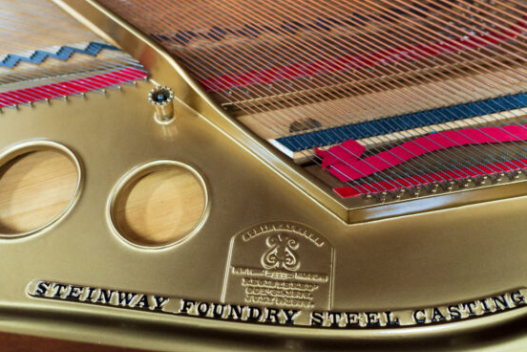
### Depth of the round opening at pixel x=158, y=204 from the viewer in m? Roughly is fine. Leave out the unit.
0.75

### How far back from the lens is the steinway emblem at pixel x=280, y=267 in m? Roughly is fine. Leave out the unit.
0.70

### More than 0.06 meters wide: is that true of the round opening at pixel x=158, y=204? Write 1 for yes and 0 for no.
1

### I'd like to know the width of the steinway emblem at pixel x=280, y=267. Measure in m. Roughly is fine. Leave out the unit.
0.08

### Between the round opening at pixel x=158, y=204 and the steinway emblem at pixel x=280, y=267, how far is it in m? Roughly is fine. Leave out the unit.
0.12

